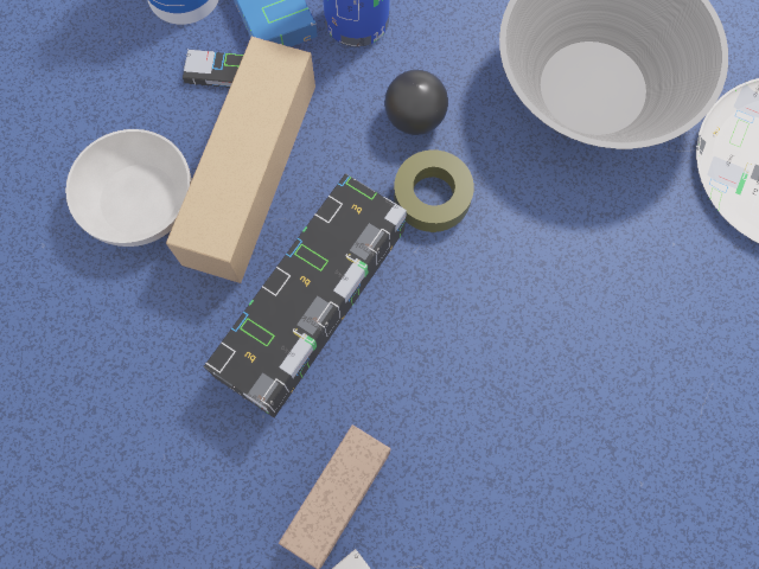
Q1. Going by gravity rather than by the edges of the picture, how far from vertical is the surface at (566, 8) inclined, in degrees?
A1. 33 degrees.

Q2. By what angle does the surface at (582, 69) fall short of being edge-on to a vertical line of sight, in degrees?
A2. 90 degrees.

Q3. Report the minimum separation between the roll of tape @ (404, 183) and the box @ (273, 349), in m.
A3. 0.007 meters.

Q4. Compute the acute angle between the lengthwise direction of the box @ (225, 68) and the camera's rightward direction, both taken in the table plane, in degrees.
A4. 6 degrees.

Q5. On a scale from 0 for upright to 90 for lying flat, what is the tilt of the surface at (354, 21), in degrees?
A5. 0 degrees.

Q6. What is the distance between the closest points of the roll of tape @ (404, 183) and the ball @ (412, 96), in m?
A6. 0.014 meters.

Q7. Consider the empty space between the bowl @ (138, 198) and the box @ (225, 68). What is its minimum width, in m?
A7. 0.063 meters.

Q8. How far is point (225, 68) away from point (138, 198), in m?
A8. 0.128 meters.

